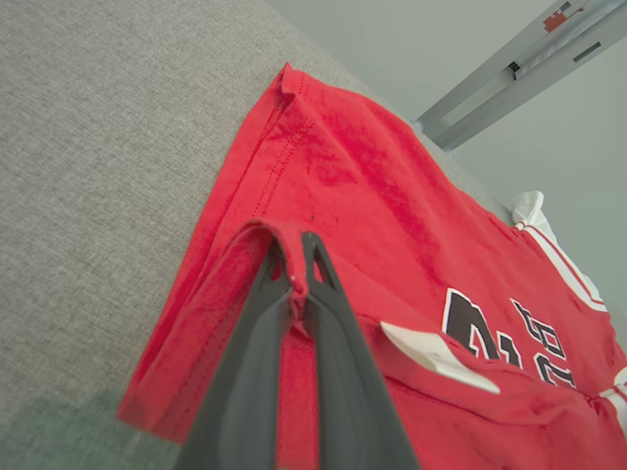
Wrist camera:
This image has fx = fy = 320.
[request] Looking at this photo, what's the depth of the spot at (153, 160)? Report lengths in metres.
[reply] 0.136
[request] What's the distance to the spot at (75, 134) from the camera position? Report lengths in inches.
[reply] 4.8
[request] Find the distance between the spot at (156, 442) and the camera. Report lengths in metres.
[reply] 0.102
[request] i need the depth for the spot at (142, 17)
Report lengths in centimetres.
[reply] 16.7
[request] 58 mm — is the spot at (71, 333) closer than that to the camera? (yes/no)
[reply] No.
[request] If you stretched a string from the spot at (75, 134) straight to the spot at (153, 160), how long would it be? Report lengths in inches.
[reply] 1.3
